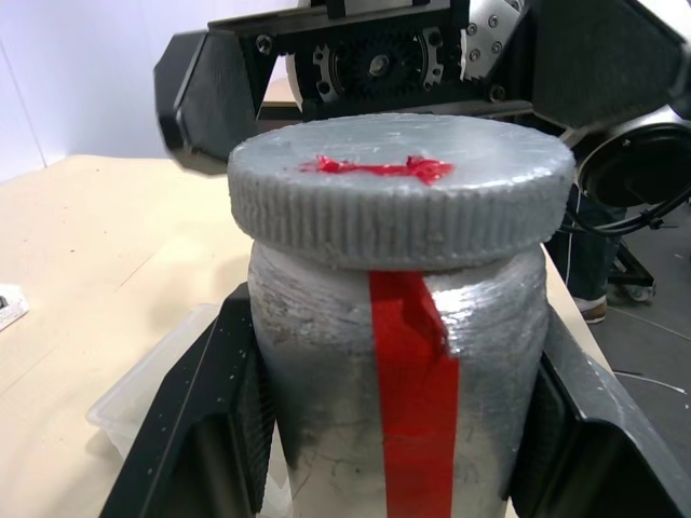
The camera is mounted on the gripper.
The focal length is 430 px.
Input: Let me know how far beyond the jar at (393, 399) the surface at (217, 260) sits along the viewing direction. Use inches. Roughly is fine. Reply in plain English.
Output: Estimated 14 inches.
Input: Let me know how far beyond the surface at (185, 86) the surface at (57, 422) sits along the viewing direction. Use inches. Roughly is fine. Reply in plain English.
Output: Estimated 7 inches.
Input: Let me know how far beyond the surface at (271, 416) the surface at (16, 425) sits along the viewing direction. Use inches. Roughly is fine. Reply in plain English.
Output: Estimated 7 inches.
Input: Let me know how far beyond the surface at (596, 36) the surface at (38, 350) sits along the viewing direction. Use inches. Roughly is fine. Reply in plain English.
Output: Estimated 9 inches.
Input: Give an estimate of the distance between the surface at (16, 425) and the jar at (393, 399). Use inches. Roughly is fine. Reply in plain English.
Output: Close to 11 inches.
Input: Judging from the image, how far is the surface at (596, 36) from the surface at (38, 350), in inches? Roughly is fine. Reply in plain English.
Output: It's about 15 inches.
